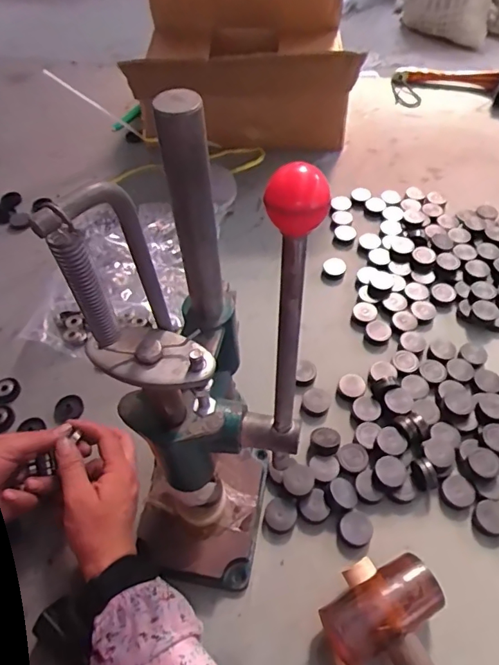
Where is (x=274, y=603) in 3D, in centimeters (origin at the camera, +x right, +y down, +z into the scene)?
(2.4, 25.8, 44.8)

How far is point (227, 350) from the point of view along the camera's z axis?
16.99 inches

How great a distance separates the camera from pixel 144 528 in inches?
18.48

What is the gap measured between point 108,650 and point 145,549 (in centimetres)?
9.5

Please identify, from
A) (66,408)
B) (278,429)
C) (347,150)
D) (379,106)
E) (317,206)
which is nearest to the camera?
(317,206)

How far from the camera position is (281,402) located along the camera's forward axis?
1.118 ft

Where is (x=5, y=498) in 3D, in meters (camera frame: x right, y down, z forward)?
(-0.224, 0.152, 0.432)

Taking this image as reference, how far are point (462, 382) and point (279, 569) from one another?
0.306m

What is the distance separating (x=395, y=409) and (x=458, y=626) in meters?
0.212

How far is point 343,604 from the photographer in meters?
0.410

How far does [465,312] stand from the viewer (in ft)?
2.093

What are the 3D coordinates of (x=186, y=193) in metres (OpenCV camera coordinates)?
(-0.040, -0.087, 0.295)

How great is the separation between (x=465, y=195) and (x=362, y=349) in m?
0.373

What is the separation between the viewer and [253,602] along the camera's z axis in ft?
1.474

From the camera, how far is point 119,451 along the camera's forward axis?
45.8cm

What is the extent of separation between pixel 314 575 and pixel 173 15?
905 millimetres

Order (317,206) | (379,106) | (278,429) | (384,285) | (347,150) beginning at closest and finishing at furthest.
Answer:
1. (317,206)
2. (278,429)
3. (384,285)
4. (347,150)
5. (379,106)

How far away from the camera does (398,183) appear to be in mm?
809

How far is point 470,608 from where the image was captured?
442 millimetres

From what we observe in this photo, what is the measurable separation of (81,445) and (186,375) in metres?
0.262

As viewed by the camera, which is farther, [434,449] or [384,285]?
[384,285]

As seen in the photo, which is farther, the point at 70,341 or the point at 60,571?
the point at 70,341

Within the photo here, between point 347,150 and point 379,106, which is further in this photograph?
point 379,106
